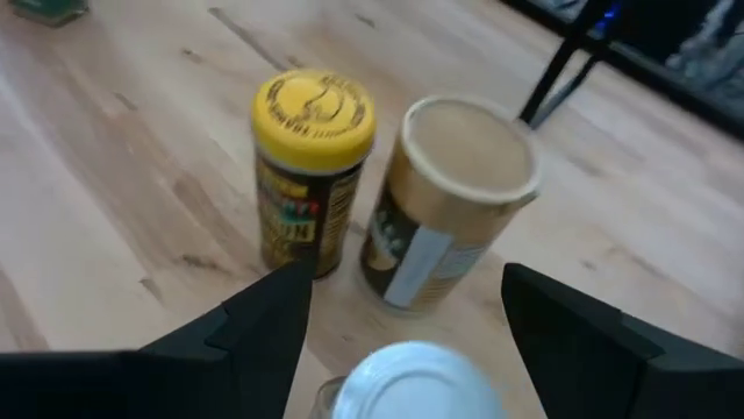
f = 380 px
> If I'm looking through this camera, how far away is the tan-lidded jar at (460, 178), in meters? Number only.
0.135
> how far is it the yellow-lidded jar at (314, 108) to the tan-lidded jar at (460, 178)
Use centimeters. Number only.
6.1
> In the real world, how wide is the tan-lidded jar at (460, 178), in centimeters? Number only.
5.2
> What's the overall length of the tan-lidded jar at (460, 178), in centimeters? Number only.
11.2
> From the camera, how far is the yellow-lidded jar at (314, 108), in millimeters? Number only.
144
